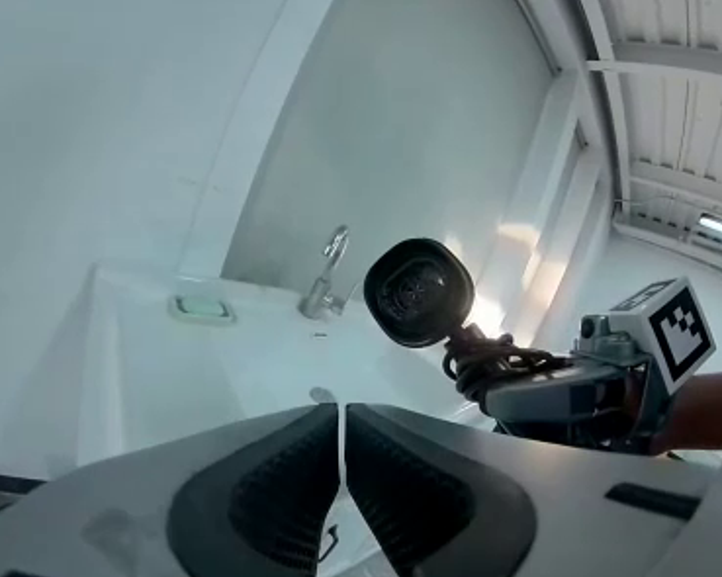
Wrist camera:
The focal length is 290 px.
The range from the camera to the black hair dryer at (417,294) is 18.7 cm.
The distance separating the white sink counter at (143,347) and the spot at (286,133) is roughly 62.5 cm.
In the real scene, the spot at (496,59) and the spot at (155,210) are separated by 155.2 cm, point to point.
The camera sees the spot at (496,59) at a depth of 112.0 cm.
Depth-wise, the spot at (155,210) exceeds the spot at (267,456) by 41.8 cm.
In camera coordinates, the white sink counter at (143,347) has a depth of 38.5 cm.
Looking through the camera, the spot at (541,24) is about 121.4 cm away.
Comparing the spot at (224,466) and the spot at (507,133), the more distant object is the spot at (507,133).
